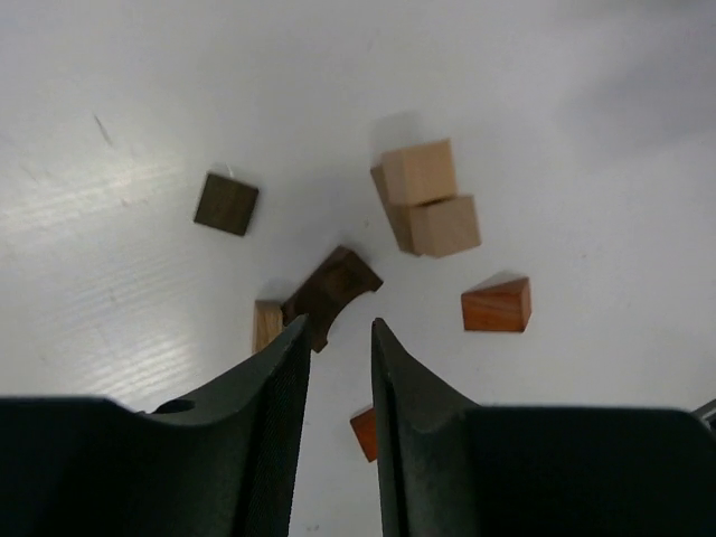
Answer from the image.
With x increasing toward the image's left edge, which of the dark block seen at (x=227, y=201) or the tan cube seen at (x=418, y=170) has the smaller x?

The tan cube.

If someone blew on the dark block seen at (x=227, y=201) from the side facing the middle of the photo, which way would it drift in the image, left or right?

Left.

